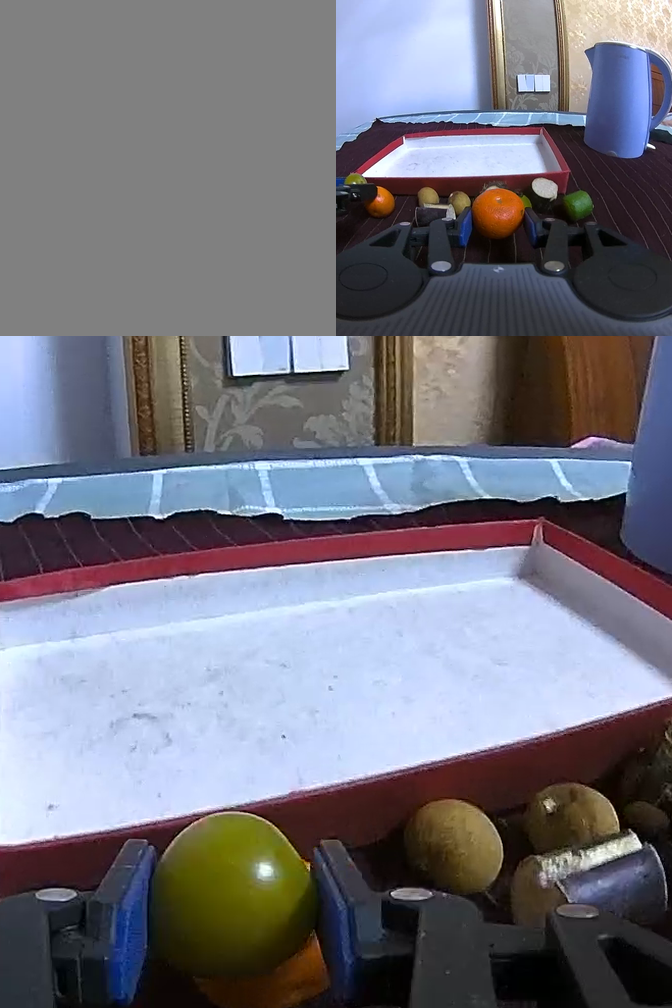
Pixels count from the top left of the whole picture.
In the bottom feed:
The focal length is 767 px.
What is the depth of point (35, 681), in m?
0.328
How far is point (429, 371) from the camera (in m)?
1.066
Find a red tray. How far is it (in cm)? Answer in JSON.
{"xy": [343, 804], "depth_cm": 21.0}
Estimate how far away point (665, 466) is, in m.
0.419
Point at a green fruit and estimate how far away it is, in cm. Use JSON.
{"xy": [231, 891], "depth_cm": 12.8}
